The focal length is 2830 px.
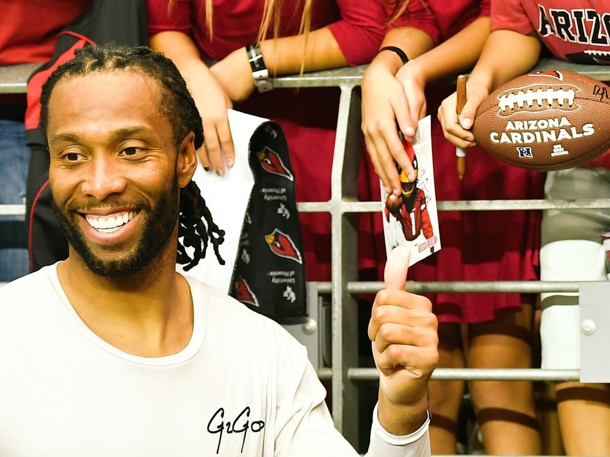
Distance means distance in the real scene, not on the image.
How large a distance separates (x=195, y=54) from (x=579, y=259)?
1005mm

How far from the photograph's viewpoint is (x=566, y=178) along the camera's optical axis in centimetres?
627

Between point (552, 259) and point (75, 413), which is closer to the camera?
point (75, 413)

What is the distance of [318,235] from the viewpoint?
22.2 feet

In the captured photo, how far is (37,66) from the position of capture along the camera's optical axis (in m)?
6.33

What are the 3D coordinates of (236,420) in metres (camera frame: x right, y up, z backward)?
(-0.12, -0.33, -4.95)

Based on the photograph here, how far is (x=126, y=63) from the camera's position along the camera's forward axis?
196 inches

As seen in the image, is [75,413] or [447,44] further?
[447,44]

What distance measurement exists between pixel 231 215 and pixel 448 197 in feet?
2.44

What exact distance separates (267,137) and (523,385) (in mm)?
866

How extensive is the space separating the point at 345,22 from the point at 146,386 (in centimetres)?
180

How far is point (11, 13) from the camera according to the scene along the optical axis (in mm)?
6962

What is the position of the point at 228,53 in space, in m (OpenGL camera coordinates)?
(-0.18, 0.41, -6.67)

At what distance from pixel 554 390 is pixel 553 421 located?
1.16 feet

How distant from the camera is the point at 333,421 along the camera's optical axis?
5.86 metres

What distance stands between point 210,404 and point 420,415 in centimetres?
49

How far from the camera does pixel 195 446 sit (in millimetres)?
4820

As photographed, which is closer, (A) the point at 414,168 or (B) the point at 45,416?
(B) the point at 45,416

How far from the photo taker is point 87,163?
4845 millimetres

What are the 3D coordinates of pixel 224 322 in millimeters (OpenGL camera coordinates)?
(-145, -170, -5123)

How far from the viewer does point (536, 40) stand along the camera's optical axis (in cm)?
616
